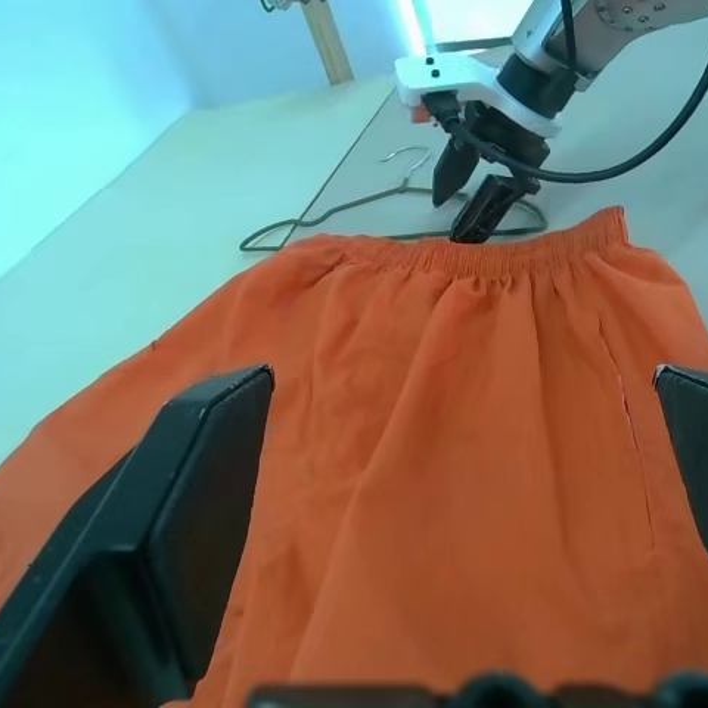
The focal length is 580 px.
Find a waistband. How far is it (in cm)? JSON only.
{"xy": [547, 251], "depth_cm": 39.1}
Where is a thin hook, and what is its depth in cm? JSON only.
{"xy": [400, 151], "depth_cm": 62.0}
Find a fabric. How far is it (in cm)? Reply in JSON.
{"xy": [472, 509], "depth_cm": 27.2}
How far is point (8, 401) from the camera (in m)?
0.50
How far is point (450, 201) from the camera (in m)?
0.52
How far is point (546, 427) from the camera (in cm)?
29.2
